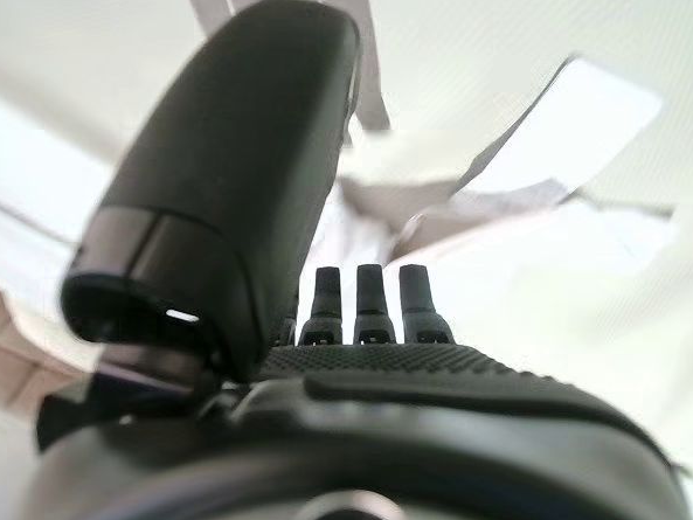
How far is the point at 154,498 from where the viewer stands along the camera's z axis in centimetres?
4.6

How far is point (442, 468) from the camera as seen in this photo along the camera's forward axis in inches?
2.05

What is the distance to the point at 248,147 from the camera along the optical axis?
59mm

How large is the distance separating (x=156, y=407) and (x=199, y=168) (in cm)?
3.8

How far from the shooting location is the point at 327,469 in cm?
5.0

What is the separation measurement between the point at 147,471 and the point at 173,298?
0.024 m

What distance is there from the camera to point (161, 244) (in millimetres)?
50

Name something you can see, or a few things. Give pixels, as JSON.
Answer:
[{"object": "white cloth", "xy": [437, 203]}]

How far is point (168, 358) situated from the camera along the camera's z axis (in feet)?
0.176

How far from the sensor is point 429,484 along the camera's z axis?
0.167ft

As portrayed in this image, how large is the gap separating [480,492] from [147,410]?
5.0cm

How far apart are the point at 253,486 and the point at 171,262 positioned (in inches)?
1.32

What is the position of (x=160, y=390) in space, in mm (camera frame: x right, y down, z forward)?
(-28, 20, 52)

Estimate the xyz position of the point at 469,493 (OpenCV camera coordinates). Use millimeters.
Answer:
(17, 33, 51)

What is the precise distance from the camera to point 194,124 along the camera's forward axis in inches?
2.31
